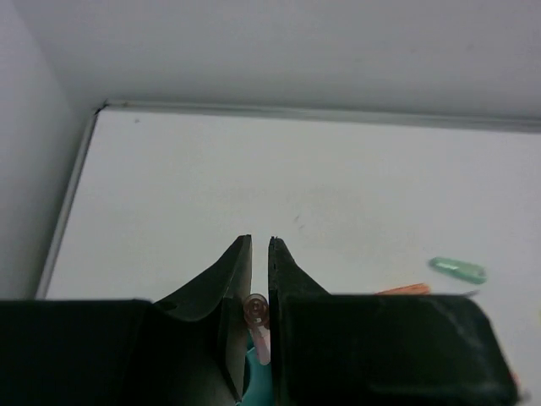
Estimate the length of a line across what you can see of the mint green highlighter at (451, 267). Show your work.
Physical size ≈ 8.8 cm
Opposite edges: (428, 262), (486, 276)
Size in pixels = √((486 - 428)² + (276 - 262)²) = 60 px
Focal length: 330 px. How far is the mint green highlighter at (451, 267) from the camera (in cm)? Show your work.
Depth = focal length · physical size / size in pixels = 330 · 8.8 / 60 = 48.4 cm
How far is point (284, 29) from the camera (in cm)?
55.7
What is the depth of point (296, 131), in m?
0.631
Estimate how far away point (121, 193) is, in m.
0.522
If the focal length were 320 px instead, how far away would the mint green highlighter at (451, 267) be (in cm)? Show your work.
Depth = focal length · physical size / size in pixels = 320 · 8.8 / 60 = 46.9 cm
